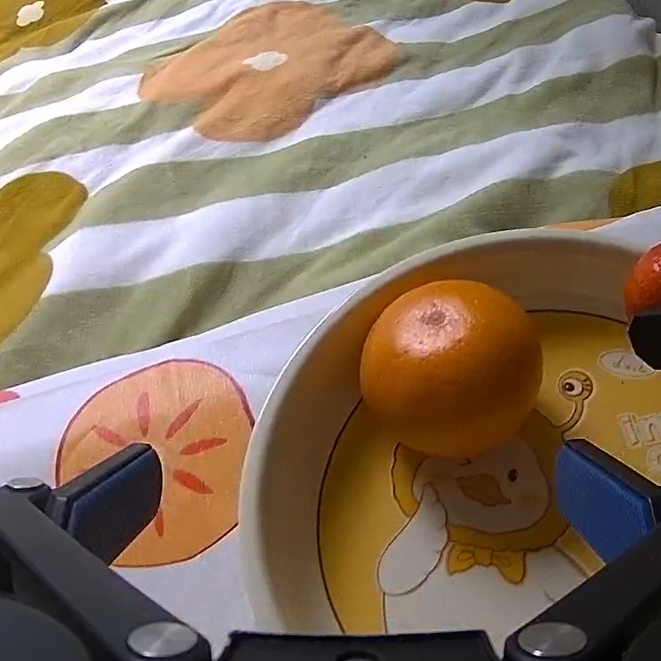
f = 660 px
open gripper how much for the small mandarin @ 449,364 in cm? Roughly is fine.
I'd put it at 6 centimeters.
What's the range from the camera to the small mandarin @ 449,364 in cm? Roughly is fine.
Approximately 20 centimeters.
